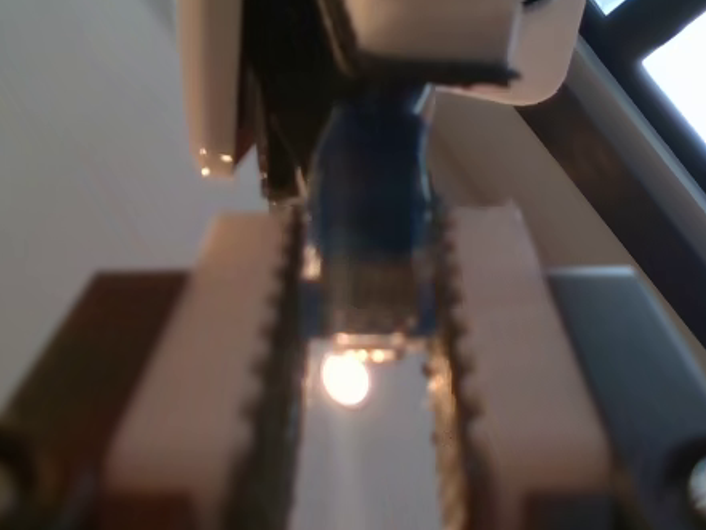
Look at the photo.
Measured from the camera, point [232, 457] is 8.0 centimetres away.
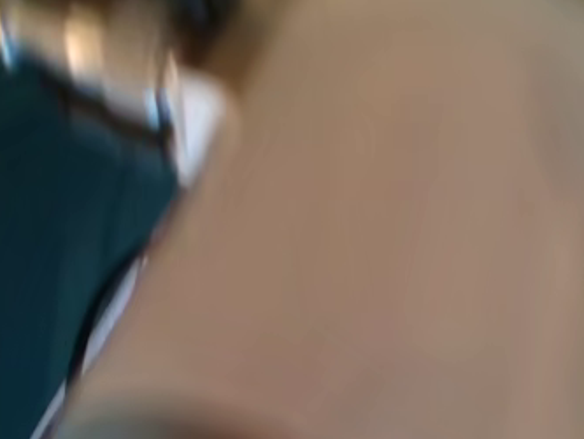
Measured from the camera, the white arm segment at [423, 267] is 16.0 centimetres away.
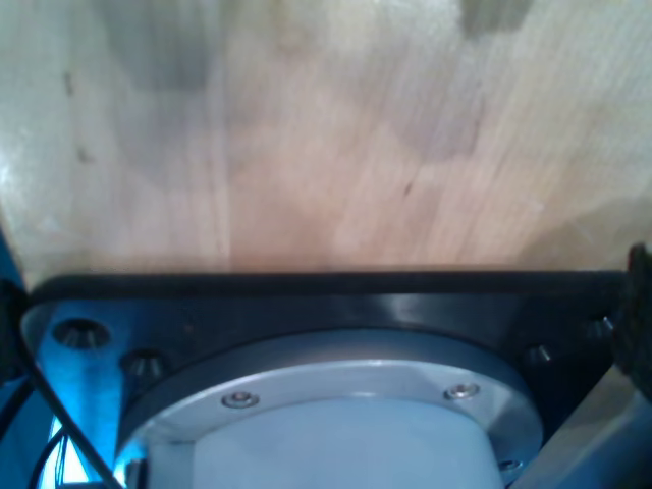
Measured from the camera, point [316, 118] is 10.9 centimetres away.
